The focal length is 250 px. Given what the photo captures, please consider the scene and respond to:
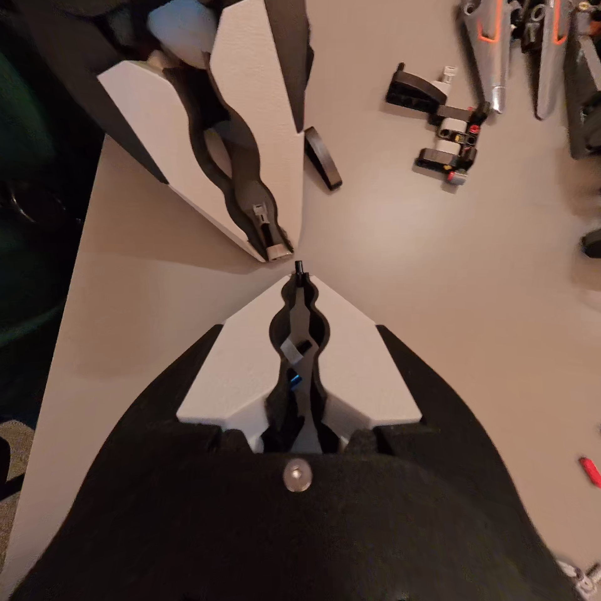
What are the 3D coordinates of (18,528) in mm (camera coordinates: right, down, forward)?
(-165, 134, 148)

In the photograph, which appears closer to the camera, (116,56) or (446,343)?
(116,56)

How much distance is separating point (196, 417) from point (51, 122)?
0.24 metres

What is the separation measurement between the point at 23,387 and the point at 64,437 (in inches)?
4.64

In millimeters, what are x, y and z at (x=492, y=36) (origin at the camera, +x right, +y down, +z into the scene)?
(124, -171, 163)

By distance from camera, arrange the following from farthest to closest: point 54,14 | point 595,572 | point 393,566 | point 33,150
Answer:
1. point 33,150
2. point 595,572
3. point 54,14
4. point 393,566

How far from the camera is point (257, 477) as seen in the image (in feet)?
0.16

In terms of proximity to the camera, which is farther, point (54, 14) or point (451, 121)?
point (451, 121)

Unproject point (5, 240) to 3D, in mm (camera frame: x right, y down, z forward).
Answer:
(-177, -36, 151)

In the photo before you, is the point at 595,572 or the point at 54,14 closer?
the point at 54,14

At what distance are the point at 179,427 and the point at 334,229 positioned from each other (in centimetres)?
14.0

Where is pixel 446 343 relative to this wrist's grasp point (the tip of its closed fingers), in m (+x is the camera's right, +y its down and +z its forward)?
(0.089, 0.041, 0.002)

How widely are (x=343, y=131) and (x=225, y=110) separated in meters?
0.08

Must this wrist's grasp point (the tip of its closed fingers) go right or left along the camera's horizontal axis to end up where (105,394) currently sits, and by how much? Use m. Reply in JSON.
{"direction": "left", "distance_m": 0.122}

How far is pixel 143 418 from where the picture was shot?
6.3 cm

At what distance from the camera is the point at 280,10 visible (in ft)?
0.28

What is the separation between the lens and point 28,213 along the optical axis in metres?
0.15

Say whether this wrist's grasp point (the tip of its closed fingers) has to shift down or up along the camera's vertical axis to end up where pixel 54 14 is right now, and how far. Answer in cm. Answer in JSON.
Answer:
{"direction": "up", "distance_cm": 7.9}

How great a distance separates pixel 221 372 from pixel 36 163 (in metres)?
0.21

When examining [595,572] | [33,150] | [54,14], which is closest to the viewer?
[54,14]

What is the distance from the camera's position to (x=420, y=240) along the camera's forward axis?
16.3cm

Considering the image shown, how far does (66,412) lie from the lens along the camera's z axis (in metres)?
0.16

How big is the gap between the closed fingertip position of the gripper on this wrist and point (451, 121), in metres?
0.14

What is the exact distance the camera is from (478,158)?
0.551 feet

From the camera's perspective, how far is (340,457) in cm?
5.2

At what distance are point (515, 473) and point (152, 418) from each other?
0.628 feet

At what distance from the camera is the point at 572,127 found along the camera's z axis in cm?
16.5
